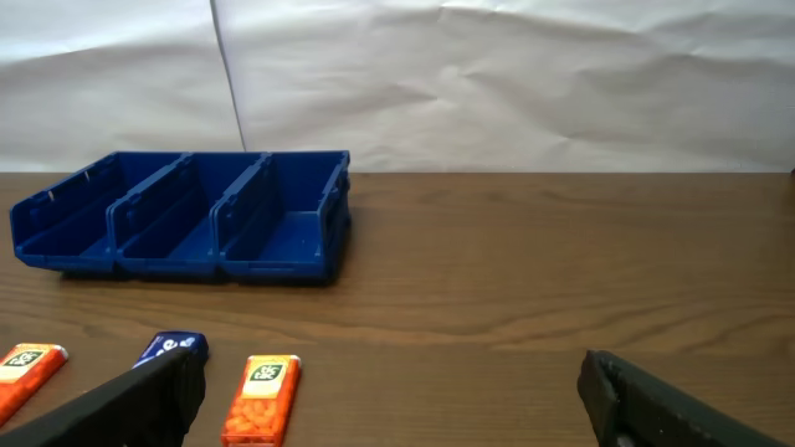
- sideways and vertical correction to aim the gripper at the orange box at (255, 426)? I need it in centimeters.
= 8.8 to the left, then 15.0 down
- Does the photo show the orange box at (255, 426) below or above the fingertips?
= below
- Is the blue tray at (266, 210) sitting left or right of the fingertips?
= left
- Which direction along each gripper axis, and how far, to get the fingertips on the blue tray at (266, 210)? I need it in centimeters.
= 14.9 to the left, then 12.3 down, then 33.0 forward
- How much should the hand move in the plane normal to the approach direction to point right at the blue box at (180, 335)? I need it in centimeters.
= 16.4 to the left, then 14.1 down
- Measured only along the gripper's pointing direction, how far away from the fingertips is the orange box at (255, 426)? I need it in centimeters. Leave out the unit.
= 8.5
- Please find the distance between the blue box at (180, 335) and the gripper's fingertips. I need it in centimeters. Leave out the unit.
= 26.4
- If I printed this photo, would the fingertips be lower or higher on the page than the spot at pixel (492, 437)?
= higher
